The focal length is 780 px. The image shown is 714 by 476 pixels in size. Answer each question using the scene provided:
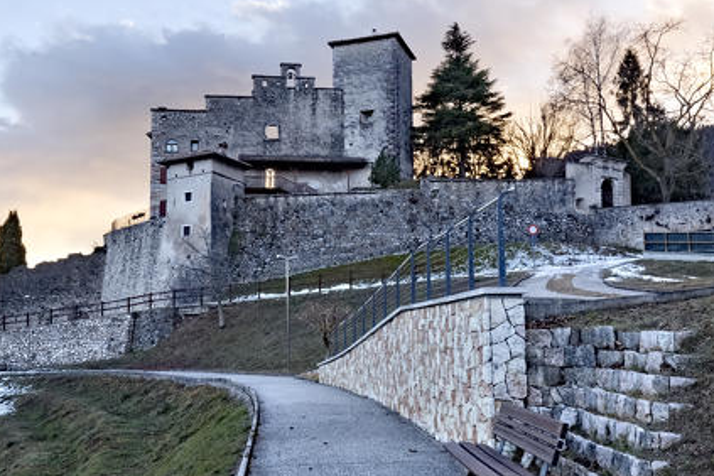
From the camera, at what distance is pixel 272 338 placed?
33300mm

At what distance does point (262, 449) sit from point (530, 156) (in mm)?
55204

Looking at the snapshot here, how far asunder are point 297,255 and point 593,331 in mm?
36322

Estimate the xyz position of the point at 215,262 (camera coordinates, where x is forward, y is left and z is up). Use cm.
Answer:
(4124, 751, -129)

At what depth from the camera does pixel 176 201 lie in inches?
1752

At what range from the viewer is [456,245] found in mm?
12703

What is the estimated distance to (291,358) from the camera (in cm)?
3027

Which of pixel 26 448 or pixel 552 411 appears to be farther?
pixel 26 448

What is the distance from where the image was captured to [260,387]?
1992 centimetres

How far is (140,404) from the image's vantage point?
77.7ft

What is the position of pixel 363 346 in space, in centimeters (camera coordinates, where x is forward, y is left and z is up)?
(1703, -14, -235)

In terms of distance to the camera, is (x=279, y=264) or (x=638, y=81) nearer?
(x=279, y=264)

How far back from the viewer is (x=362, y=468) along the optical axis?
9146 millimetres

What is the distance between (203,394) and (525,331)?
524 inches

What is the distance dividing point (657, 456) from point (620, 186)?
4228 cm

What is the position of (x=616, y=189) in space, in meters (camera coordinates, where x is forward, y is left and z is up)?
(45.94, -15.03, 2.81)

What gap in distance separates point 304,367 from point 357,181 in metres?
24.3

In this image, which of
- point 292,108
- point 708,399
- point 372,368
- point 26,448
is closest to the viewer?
point 708,399

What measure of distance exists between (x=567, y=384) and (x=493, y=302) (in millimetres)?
1110

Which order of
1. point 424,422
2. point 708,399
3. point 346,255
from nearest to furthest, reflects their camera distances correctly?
point 708,399 → point 424,422 → point 346,255

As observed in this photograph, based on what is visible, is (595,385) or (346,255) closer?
(595,385)

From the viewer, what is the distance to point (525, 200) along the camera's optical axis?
43.6 m

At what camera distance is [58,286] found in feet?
172
